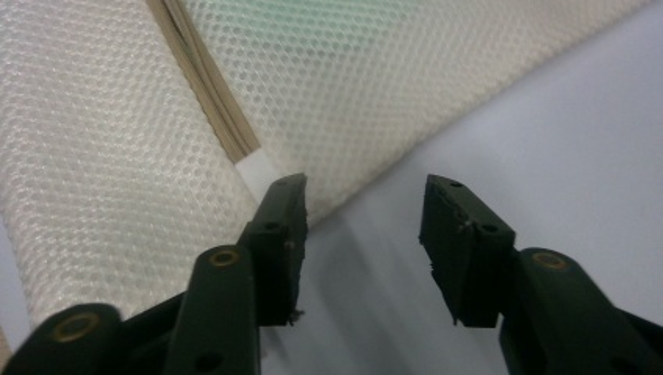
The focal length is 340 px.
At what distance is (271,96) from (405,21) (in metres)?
0.069

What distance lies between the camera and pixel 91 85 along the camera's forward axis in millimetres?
132

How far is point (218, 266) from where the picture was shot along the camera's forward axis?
67 millimetres

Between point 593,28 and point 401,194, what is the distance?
0.413 feet

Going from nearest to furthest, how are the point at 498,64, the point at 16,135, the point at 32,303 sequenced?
the point at 32,303, the point at 16,135, the point at 498,64

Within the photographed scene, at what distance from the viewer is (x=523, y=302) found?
66mm

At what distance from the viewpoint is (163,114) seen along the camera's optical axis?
130mm

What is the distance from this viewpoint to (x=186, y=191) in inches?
4.84

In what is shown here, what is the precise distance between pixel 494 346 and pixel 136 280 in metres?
0.126

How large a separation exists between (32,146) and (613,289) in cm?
22.6

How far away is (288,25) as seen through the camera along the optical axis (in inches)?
5.62

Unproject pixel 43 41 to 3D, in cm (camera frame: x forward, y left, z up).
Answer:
(13.5, 11.5, 5.8)

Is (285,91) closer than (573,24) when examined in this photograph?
Yes

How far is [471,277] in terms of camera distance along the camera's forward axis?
7.6 centimetres

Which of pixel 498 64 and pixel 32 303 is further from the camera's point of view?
pixel 498 64

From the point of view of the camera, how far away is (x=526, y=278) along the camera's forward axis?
0.066 m

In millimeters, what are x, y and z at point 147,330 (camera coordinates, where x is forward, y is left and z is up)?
(61, 33, -26)

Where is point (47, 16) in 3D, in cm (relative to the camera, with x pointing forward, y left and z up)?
(13.8, 11.5, 7.0)

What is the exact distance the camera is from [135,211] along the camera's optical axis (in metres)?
0.121

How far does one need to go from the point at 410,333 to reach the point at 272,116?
3.76 inches

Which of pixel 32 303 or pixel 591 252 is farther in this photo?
pixel 591 252

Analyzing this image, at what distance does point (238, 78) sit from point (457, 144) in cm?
9.3

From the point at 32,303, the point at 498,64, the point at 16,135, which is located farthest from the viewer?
the point at 498,64
